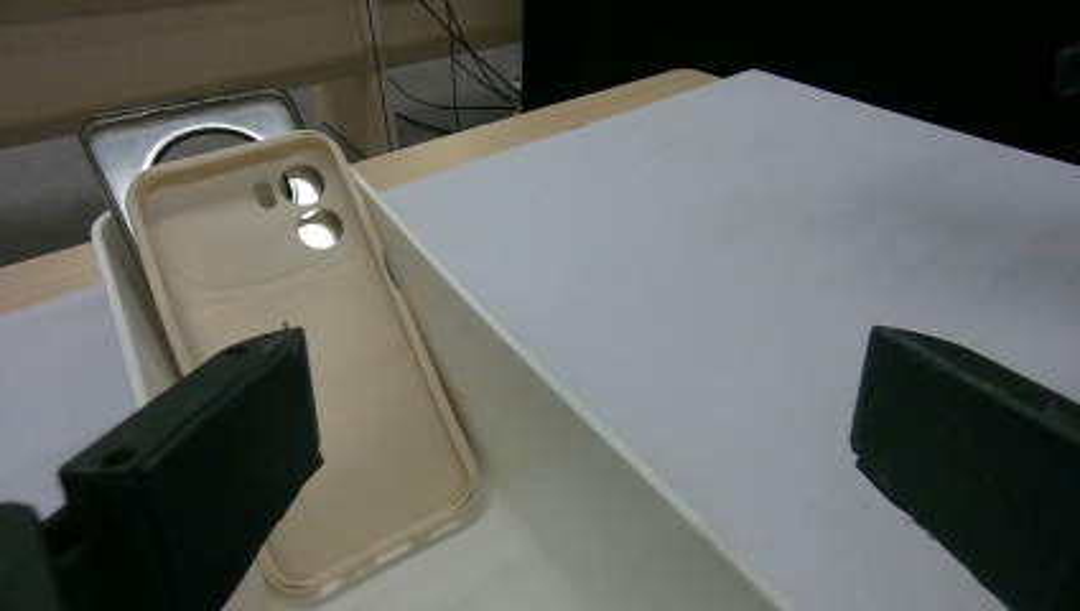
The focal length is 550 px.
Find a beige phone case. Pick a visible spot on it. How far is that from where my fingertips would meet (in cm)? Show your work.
Where the fingertips would meet: at (586, 342), depth ≈ 11.4 cm
Beige phone case: at (222, 204), depth ≈ 22.1 cm
Forward = object depth - fingertip depth = 22.1 - 11.4 = 10.7 cm
Right of the fingertips ≈ -13.7 cm
Down from the fingertips ≈ -4.8 cm
Straight-line distance = √(forward² + right² + down²) = √(10.7² + (-13.7)² + (-4.8)²) = 18.0 cm
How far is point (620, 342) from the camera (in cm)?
30.0
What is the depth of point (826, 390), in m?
0.278
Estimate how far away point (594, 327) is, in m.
0.309
